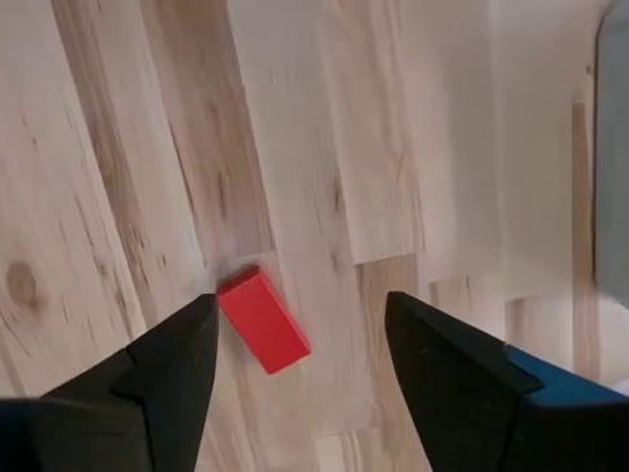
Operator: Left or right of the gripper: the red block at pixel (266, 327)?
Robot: Hmm, left.
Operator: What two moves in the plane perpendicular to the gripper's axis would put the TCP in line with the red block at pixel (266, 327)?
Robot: Move 12 mm left and 81 mm down.
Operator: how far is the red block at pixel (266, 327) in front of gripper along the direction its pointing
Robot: Close to 117 mm.
